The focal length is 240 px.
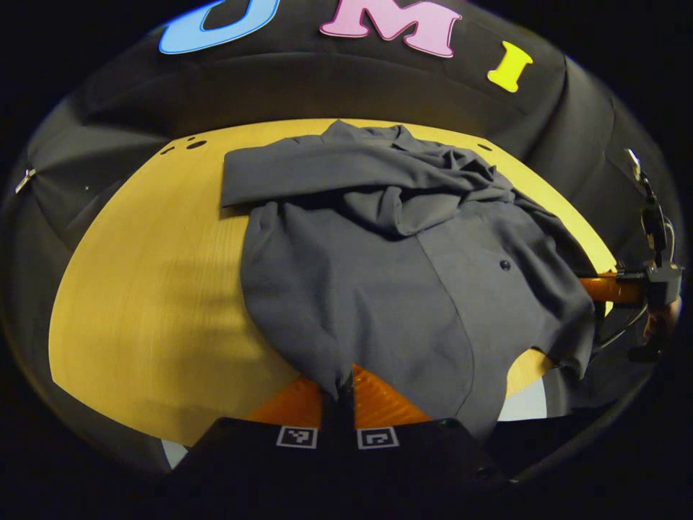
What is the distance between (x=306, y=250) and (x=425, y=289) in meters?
0.108

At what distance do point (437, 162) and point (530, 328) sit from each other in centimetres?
26.2

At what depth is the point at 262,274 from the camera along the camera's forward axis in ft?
0.577

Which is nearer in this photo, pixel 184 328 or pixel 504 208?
pixel 184 328

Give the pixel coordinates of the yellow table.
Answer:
(152, 289)

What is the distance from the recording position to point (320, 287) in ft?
0.558

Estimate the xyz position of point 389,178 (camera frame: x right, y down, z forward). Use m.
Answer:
(0.047, -0.100, 0.232)

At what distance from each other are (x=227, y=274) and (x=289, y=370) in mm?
105

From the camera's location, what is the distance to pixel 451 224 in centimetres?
24.5

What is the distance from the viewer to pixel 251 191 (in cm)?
23.3

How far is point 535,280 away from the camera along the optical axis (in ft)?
0.628

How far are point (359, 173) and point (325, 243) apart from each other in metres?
0.102

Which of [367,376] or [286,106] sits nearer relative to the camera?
[367,376]

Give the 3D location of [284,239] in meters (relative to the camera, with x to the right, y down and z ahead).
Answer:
(-0.058, -0.022, 0.207)

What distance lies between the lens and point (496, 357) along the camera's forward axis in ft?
0.460

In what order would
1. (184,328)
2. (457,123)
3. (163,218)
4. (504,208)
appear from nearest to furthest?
(184,328)
(163,218)
(504,208)
(457,123)

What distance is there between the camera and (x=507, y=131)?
1.929ft

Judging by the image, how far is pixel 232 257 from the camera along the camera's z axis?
19.1 centimetres

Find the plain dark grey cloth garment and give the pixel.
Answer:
[377, 282]
